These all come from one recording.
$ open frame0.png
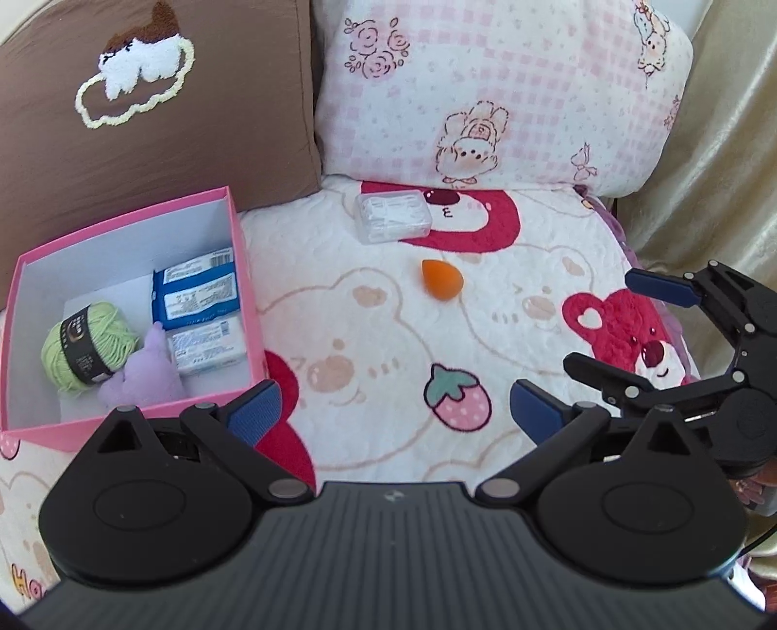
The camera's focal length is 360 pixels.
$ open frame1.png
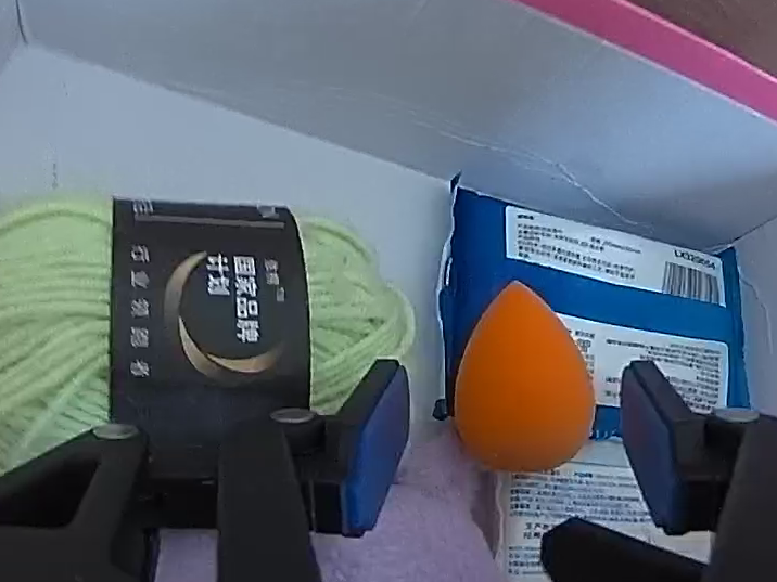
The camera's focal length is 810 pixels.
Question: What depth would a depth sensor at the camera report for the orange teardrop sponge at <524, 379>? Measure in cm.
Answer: Roughly 20.6 cm from the viewpoint.

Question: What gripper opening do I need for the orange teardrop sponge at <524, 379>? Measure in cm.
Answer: 3.6 cm, roughly.

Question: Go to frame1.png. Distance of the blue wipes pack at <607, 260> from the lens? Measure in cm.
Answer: Estimated at 28.4 cm.

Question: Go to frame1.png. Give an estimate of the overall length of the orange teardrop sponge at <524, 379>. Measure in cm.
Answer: I'd put the orange teardrop sponge at <524, 379> at 5.2 cm.

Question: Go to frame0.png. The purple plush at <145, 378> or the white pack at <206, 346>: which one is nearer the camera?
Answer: That's the purple plush.

